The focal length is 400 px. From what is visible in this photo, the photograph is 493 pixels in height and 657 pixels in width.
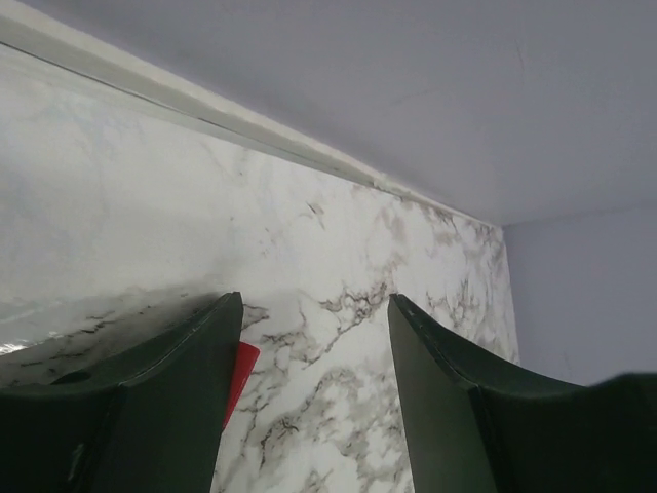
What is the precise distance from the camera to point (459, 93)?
18.7cm

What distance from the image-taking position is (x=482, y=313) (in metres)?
0.519

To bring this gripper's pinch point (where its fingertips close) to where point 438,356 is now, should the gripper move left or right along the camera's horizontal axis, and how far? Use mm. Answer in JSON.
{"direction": "right", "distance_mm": 29}

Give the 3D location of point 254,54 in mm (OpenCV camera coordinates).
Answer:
(-28, -71, 144)

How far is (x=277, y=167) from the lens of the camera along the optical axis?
7.34 inches

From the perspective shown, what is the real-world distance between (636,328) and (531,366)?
0.186 m

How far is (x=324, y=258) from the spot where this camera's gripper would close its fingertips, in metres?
0.065

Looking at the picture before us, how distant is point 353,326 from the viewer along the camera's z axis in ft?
0.753

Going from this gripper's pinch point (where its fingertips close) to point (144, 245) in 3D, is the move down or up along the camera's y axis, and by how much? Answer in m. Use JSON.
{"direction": "up", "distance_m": 0.020}

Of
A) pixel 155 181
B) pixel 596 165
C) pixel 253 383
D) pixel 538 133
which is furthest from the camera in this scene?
pixel 596 165

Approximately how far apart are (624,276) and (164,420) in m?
0.823

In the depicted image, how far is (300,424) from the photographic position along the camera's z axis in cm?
17.9

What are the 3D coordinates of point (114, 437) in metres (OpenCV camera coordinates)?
(-0.034, 0.029, 0.063)

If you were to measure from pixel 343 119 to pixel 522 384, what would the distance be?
168mm

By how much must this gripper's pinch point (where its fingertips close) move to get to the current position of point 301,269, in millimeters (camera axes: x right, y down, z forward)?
(-8, -10, 43)

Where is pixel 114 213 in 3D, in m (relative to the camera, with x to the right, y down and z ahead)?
(-0.064, -0.011, 0.117)

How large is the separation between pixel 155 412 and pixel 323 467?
0.138 m

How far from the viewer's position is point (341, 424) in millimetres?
208

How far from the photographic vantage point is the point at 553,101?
0.207 metres

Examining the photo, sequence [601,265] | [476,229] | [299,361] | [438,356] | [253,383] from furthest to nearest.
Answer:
[601,265]
[476,229]
[299,361]
[253,383]
[438,356]

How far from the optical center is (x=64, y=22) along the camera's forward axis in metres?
0.112

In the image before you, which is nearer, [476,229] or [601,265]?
[476,229]

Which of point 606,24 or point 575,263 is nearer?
point 606,24

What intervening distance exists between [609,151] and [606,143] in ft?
0.098

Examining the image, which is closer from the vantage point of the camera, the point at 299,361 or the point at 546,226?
the point at 299,361

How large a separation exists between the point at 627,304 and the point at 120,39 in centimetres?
83.0

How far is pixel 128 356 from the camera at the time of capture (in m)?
0.087
